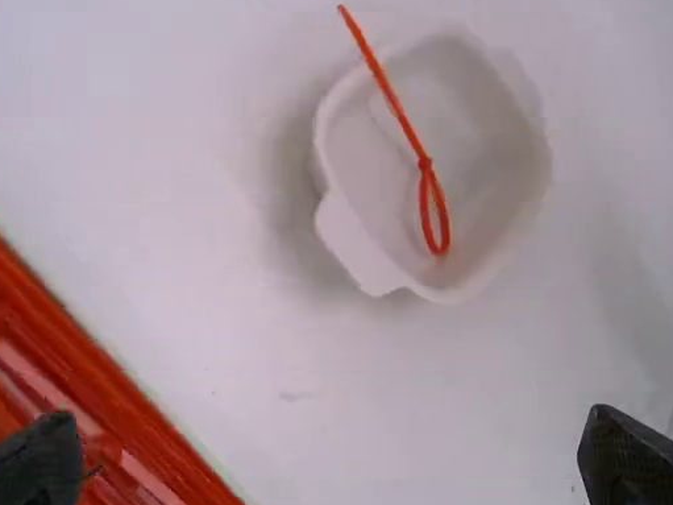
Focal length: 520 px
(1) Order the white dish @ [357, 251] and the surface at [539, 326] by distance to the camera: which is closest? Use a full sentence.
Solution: Of the white dish @ [357, 251] and the surface at [539, 326], nearest the camera position is the white dish @ [357, 251].
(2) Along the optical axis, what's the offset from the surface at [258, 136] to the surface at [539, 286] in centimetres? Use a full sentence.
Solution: The camera's distance to the surface at [539, 286] is greater than its distance to the surface at [258, 136] by 10.4 centimeters.
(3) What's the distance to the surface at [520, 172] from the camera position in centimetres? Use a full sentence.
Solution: The surface at [520, 172] appears at a camera distance of 37.7 centimeters.
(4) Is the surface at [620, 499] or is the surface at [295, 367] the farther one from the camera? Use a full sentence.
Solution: From the camera's viewpoint, the farther of the surface at [620, 499] and the surface at [295, 367] is the surface at [295, 367].
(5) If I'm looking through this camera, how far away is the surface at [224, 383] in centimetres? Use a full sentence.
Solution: The depth at the surface at [224, 383] is 24.9 centimeters.
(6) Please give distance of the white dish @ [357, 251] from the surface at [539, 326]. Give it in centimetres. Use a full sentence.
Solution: The straight-line distance between the white dish @ [357, 251] and the surface at [539, 326] is 20.0 centimeters.
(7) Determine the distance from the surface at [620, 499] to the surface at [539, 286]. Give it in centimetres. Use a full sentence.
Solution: The segment joining the surface at [620, 499] and the surface at [539, 286] has a length of 33.5 centimeters.
